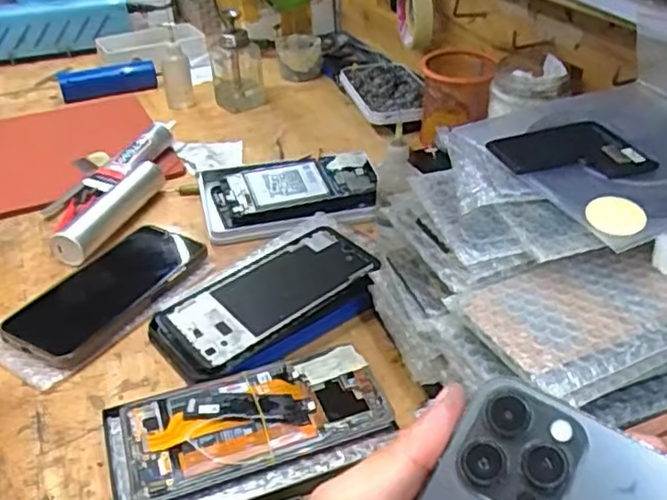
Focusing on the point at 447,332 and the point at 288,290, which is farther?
the point at 288,290

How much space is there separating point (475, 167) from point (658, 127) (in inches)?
5.16

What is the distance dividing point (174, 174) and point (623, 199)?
482 mm

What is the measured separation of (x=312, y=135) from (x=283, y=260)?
270 millimetres

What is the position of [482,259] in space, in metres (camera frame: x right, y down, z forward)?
(0.083, 0.005, 0.359)

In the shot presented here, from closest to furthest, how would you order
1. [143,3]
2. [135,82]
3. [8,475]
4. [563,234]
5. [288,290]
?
1. [563,234]
2. [8,475]
3. [288,290]
4. [135,82]
5. [143,3]

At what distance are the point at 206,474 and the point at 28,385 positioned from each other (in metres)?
0.163

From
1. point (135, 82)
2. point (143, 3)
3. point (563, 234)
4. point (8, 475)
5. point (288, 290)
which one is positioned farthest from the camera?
point (143, 3)

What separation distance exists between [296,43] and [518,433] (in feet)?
2.504

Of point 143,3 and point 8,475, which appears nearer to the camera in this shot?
point 8,475

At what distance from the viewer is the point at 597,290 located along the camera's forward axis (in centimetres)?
35.2

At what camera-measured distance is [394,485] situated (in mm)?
233

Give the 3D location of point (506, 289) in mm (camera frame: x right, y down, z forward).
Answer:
(97, 22, 362)

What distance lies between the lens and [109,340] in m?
0.489

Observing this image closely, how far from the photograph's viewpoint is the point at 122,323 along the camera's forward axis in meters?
0.500

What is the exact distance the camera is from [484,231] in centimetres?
37.4

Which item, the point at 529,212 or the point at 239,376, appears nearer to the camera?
the point at 529,212

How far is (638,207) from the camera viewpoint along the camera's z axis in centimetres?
34.3

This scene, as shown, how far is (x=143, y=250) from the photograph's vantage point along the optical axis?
1.867 ft

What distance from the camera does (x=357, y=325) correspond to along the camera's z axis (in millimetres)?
511

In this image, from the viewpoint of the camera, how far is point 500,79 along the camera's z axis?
613mm

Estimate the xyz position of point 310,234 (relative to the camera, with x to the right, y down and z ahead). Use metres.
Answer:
(-0.019, -0.013, 0.541)

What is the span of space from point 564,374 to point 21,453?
330mm
